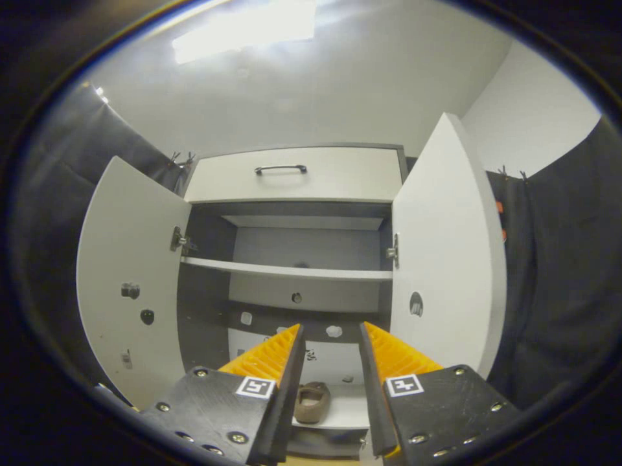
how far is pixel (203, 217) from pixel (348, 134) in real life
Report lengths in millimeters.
1659
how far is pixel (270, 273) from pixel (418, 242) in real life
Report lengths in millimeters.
279
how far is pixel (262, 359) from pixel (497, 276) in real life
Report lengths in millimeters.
148
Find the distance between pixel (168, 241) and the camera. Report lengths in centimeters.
36.8
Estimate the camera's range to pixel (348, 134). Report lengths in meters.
1.682
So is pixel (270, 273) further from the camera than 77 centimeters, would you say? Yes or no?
No.
